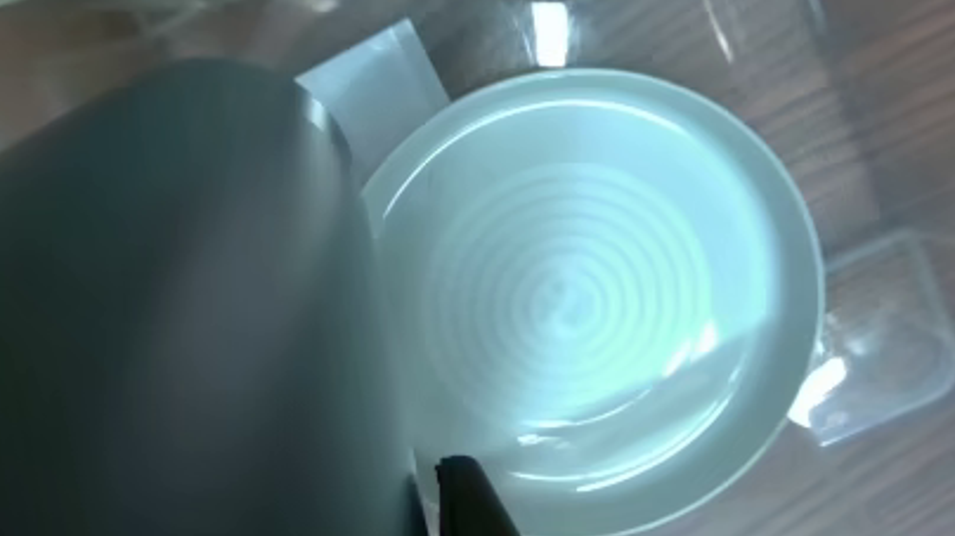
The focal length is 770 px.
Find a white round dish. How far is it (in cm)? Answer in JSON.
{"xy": [601, 270], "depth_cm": 30.5}
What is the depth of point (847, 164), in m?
0.313
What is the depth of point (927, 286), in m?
0.322
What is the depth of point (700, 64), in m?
0.306
